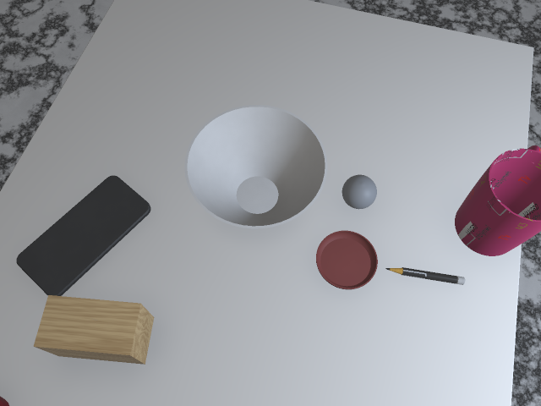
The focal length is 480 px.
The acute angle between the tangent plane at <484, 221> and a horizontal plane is 88 degrees.
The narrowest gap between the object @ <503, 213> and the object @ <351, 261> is 0.109 meters.
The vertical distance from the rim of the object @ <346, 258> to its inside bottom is 0.010 meters.
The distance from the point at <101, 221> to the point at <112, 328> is 0.161 meters.
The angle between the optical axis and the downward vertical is 26 degrees.
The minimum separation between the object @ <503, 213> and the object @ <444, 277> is 0.040 meters.
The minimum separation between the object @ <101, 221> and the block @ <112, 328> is 0.021 meters.
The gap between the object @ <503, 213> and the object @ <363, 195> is 0.102 meters.
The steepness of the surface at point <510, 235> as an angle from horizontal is 88 degrees.
